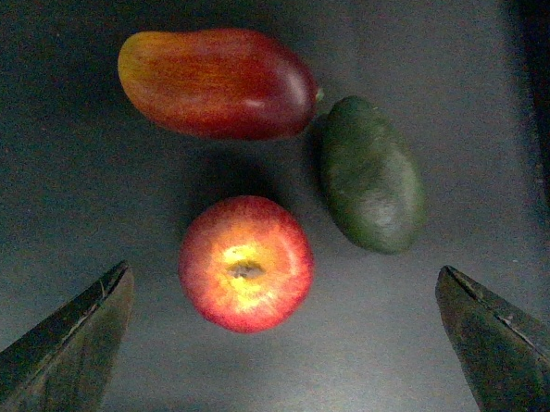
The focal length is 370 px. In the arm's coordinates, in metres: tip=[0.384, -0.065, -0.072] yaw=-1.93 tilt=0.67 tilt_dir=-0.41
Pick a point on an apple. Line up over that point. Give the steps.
Apple: pixel (246, 264)
Spot straight below the gripper: (260, 264)
Gap right in the image ≈ -0.007 m
Gap up in the image ≈ -0.001 m
Image right, in the arm's axes = (cos(yaw), sin(yaw)) = (cos(-1.93), sin(-1.93)) = (-0.352, -0.936)
Image up, in the arm's axes = (-sin(yaw), cos(yaw)) = (0.936, -0.352)
Move = gap right · image right + gap up · image up = -0.007 · (-0.352, -0.936) + (-0.001) · (0.936, -0.352) = (0.002, 0.007) m
New position = tip + move = (0.384, -0.065) + (0.002, 0.007) = (0.386, -0.058) m
Length of the move = √(0.002² + 0.007²) = 0.007 m
Lined up before the move (within 0.02 m)? 0.007 < 0.02, so yes
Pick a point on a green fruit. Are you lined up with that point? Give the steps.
Green fruit: pixel (371, 174)
Spot straight below the gripper: (260, 264)
Gap right in the image ≈ 0.060 m
Gap up in the image ≈ 0.048 m
Image right, in the arm's axes = (cos(yaw), sin(yaw)) = (cos(-1.93), sin(-1.93)) = (-0.352, -0.936)
Image up, in the arm's axes = (-sin(yaw), cos(yaw)) = (0.936, -0.352)
Move = gap right · image right + gap up · image up = 0.060 · (-0.352, -0.936) + 0.048 · (0.936, -0.352) = (0.024, -0.073) m
New position = tip + move = (0.384, -0.065) + (0.024, -0.073) = (0.408, -0.138) m
Length of the move = √(0.024² + (-0.073)²) = 0.077 m
Lined up (within 0.02 m)? 0.077 ≥ 0.02, so no
